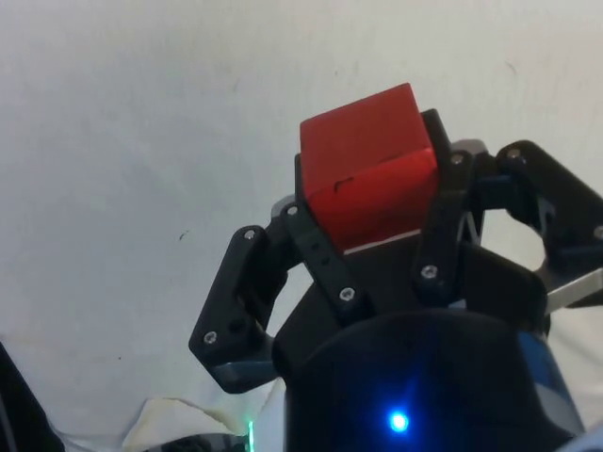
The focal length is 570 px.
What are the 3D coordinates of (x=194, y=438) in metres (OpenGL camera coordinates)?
(-0.154, -0.286, -0.817)

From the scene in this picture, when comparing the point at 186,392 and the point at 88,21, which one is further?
the point at 186,392

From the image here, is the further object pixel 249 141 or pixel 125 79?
pixel 249 141

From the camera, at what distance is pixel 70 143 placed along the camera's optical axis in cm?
49.9

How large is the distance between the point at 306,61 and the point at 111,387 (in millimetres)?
495

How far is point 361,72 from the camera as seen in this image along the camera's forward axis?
1.559 feet

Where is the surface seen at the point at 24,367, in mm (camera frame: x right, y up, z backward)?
(-336, -158, -697)

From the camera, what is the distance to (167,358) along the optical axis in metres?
0.704

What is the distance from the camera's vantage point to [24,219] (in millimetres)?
550

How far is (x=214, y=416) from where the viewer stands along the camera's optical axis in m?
0.768

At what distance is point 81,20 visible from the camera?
0.431m

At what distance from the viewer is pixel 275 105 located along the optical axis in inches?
19.27

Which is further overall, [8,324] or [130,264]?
[8,324]

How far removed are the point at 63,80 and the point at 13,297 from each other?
0.272 m

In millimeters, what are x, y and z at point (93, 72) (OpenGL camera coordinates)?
(-166, 130, -458)

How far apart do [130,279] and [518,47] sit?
434 mm

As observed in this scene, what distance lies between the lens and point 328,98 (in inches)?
19.23

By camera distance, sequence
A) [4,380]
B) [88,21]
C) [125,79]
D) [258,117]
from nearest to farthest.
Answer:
1. [88,21]
2. [125,79]
3. [258,117]
4. [4,380]

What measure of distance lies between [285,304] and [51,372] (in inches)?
12.08

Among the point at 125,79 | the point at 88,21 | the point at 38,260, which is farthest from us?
the point at 38,260

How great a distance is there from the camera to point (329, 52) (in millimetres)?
462

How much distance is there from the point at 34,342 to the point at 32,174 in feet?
0.798

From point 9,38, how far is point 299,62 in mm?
220
